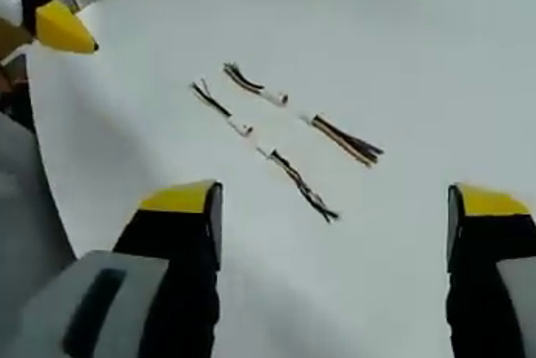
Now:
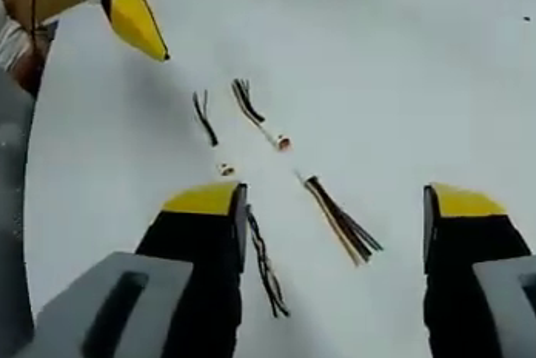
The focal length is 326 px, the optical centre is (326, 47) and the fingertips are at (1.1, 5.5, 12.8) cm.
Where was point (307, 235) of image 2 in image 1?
[326, 158]
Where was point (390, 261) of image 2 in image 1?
[391, 167]
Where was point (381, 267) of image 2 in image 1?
[385, 170]
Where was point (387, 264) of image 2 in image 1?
[389, 170]
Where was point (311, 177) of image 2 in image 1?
[315, 116]
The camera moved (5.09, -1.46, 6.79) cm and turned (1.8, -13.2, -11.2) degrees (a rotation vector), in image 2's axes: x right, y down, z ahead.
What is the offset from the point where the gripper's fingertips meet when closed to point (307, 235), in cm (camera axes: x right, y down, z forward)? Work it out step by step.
In image 1: (326, 158)
Lens distortion: large, but it mostly cancels out here
Corrected for the turn = (326, 158) rotated by (-1.8, 13.2, 11.2) degrees = (379, 177)
Parallax in x = 379 − 307 = 72 px
Pixels from centre = 379 − 326 = 53 px
Depth = (focal length × move right − pixels from centre × move ahead) / parallax = (326 × 5.09 − 53 × 6.79) / 72 = (1659.34 − 359.87) / 72 = 1299.47 / 72 = 18.0 cm
Right of the camera ≈ -1.2 cm
Down from the camera ≈ 11.7 cm
From the fingertips = (right, down, depth) − fingertips = (-1.2, 11.7, 18.0) − (1.1, 5.5, 12.8) = (-2.3, 6.2, 5.2) cm
If I closed now, would that point be between the fingertips? no
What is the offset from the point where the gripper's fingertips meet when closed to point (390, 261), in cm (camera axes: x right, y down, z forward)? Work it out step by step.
In image 1: (391, 167)
Lens distortion: too large to triangulate
Estimated depth ≈ 16.0 cm
Right of the camera ≈ 3.8 cm
Down from the camera ≈ 12.6 cm
From the fingertips = (right, down, depth) − fingertips = (3.8, 12.6, 16.0) − (1.1, 5.5, 12.8) = (2.7, 7.1, 3.2) cm
If I closed now, would that point be between the fingertips? no
